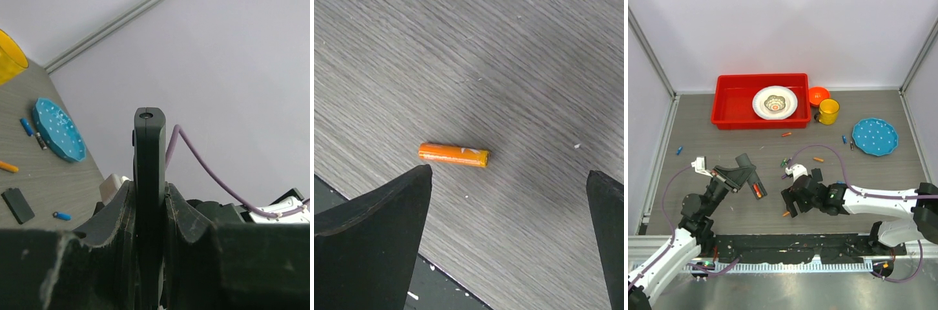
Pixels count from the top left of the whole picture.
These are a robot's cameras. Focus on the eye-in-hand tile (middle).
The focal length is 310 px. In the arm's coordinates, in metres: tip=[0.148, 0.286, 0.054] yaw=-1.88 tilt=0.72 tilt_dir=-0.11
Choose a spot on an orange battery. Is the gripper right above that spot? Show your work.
Orange battery: pixel (455, 155)
Going straight down, the gripper lands at: (520, 158)
Gap right in the image ≈ -0.039 m
Gap up in the image ≈ 0.002 m
Image right, in the arm's axes = (cos(yaw), sin(yaw)) = (cos(-1.88), sin(-1.88)) = (-0.304, -0.953)
Image up, in the arm's axes = (-sin(yaw), cos(yaw)) = (0.953, -0.304)
Move = gap right * image right + gap up * image up = -0.039 * (-0.304, -0.953) + 0.002 * (0.953, -0.304) = (0.014, 0.037) m
Goal = tip + move = (0.148, 0.286) + (0.014, 0.037) = (0.162, 0.323) m
Distance to move = sqrt(0.014^2 + 0.037^2) = 0.040 m
Lined up (within 0.02 m)? 0.040 >= 0.02, so no
